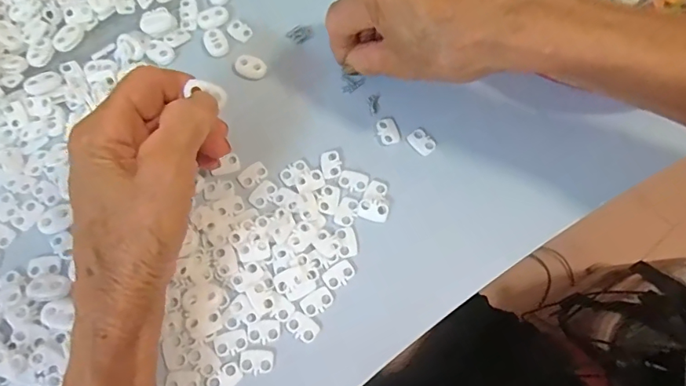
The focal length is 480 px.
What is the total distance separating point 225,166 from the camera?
300 mm

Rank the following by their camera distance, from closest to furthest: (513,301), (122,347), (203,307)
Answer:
(122,347)
(203,307)
(513,301)

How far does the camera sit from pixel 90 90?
1.026 ft

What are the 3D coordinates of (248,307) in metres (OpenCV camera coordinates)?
(-0.053, 0.064, 0.266)

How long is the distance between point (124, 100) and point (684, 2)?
1.210 feet

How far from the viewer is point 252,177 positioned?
29.8 centimetres

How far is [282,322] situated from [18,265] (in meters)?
0.159

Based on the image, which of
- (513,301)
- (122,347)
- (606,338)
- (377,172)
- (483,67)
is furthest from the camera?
(513,301)

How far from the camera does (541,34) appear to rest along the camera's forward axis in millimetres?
217

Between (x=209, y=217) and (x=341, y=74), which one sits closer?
(x=209, y=217)

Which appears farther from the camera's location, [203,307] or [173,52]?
[173,52]

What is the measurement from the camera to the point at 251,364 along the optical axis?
258mm

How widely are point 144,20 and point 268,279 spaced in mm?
201

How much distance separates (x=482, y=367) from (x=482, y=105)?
0.233 m

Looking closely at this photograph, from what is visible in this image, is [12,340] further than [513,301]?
No

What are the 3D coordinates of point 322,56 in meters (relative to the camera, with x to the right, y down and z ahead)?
(-0.014, -0.095, 0.329)

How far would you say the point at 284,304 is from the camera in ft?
0.883

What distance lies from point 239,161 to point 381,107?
0.098 meters

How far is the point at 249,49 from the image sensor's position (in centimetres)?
33.1

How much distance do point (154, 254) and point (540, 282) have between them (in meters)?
0.940

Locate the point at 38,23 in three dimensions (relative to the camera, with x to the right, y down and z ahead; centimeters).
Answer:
(-20.4, -11.3, 31.9)

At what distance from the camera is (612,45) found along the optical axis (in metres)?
0.208

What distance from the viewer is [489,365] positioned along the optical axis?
1.351 feet
